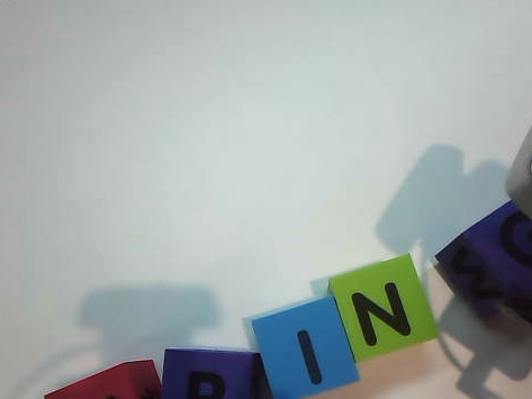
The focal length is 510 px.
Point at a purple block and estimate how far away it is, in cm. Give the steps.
Location: (209, 390)
Edges: (162, 391), (254, 398)
Apparent size = √((254 − 162)² + (398 − 391)²) = 92 px
Physical size ≈ 5.3 cm
Distance from the camera = focal length × physical size / apparent size = 510 × 5.3 / 92 = 29.4 cm
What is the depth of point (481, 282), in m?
0.299
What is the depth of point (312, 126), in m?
0.362
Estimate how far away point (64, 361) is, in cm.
35.0
